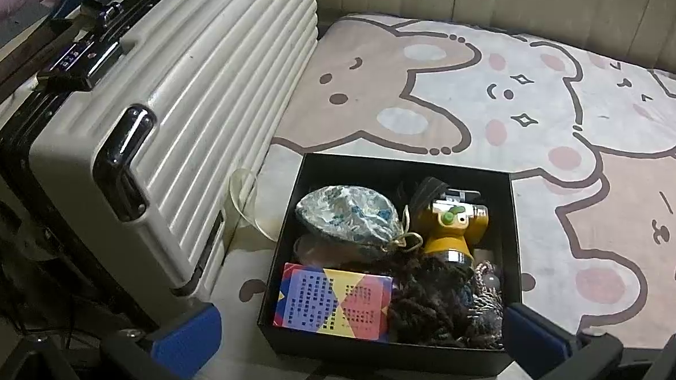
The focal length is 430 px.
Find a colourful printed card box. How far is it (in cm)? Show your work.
Location: (334, 300)
Opposite edges: (278, 295), (387, 310)
Size in pixels = √((387 - 278)² + (310 - 295)²) = 110 px
True size ≈ 8.6 cm
Distance from the camera = focal length · true size / size in pixels = 430 · 8.6 / 110 = 33.6 cm
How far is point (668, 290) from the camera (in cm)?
37.7
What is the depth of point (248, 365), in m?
0.34
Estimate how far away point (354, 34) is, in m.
0.66
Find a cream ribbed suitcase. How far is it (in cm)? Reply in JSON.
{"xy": [163, 111], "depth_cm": 27.5}
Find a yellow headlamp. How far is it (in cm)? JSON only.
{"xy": [455, 230], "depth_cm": 36.3}
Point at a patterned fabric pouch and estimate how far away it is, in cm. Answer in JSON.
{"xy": [347, 217], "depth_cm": 35.5}
